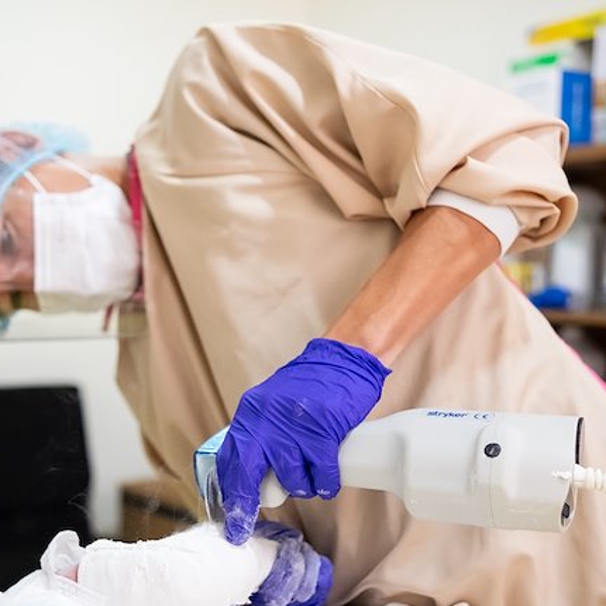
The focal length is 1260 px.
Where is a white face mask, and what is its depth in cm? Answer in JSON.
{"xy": [83, 247], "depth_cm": 137.0}
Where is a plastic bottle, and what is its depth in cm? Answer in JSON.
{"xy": [578, 251], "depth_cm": 263.7}
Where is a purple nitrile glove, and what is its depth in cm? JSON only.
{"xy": [296, 429], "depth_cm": 110.3}
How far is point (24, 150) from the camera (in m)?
1.353
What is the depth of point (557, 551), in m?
1.189
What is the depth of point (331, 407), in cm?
110.4
